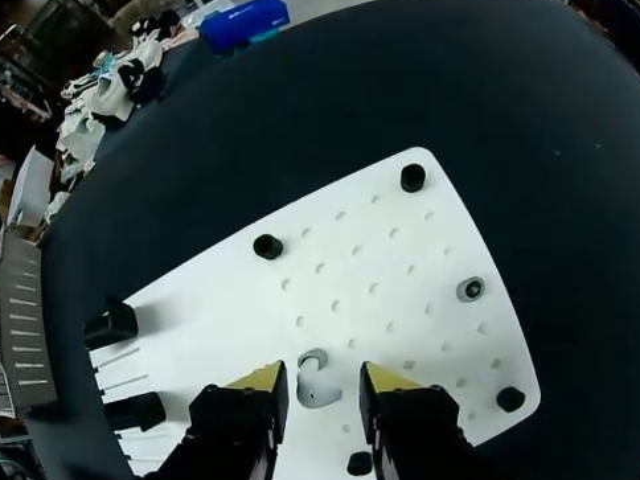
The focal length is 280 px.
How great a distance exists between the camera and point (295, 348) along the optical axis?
13.0cm

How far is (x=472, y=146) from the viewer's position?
0.141 metres

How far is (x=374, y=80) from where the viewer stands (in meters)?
0.168

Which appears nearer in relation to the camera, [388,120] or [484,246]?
[484,246]

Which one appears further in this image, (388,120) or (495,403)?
(388,120)

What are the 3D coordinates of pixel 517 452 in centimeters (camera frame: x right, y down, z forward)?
(11.1, 11.7, 9.1)

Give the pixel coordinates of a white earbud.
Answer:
(316,380)

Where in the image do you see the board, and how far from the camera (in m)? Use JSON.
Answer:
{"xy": [385, 258], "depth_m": 0.130}

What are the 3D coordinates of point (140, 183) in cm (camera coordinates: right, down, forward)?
(-15.4, -5.1, 20.1)

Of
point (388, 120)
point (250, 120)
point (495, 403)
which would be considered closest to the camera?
point (495, 403)

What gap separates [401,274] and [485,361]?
0.201 feet

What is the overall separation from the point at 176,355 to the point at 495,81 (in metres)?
0.283

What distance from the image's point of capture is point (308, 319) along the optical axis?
132 millimetres

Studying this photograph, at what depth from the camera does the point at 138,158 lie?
8.36 inches

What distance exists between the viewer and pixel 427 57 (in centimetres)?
16.5

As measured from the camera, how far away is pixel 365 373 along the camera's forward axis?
0.093 meters

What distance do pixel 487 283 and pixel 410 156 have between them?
77 millimetres

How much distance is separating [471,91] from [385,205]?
0.361 feet

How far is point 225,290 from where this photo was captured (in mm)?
146
